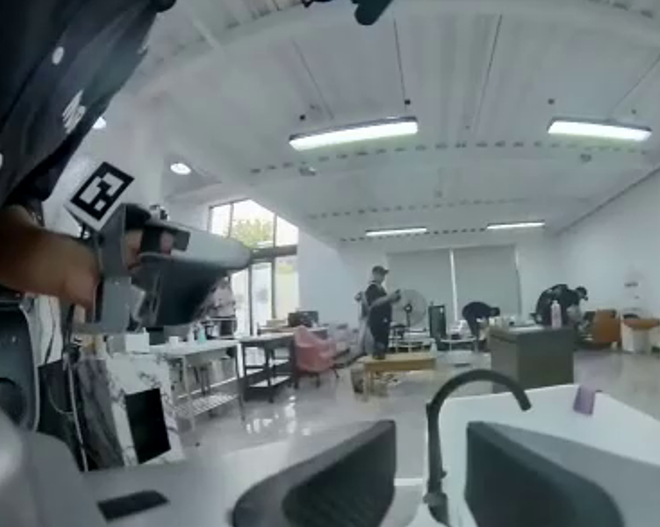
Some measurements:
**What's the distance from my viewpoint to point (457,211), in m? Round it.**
4.9

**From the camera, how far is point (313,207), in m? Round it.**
5.0

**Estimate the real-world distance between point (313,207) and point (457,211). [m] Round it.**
2.7

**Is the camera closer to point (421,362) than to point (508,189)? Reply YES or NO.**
YES.

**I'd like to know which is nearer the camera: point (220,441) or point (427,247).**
point (220,441)

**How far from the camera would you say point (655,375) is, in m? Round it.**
1.4

